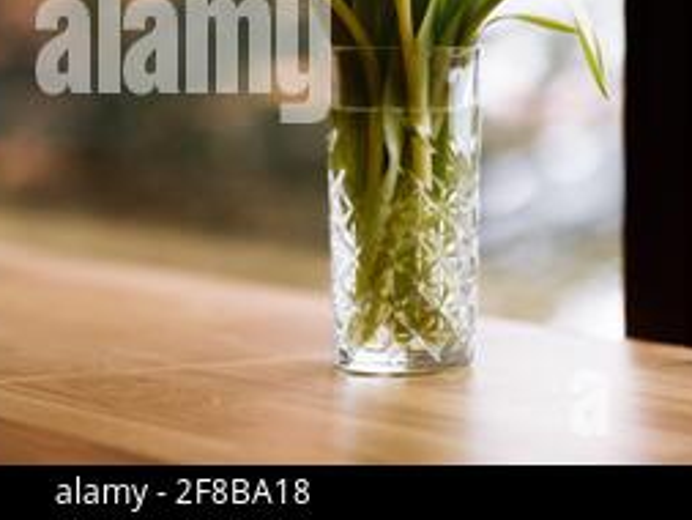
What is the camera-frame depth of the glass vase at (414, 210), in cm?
112.7
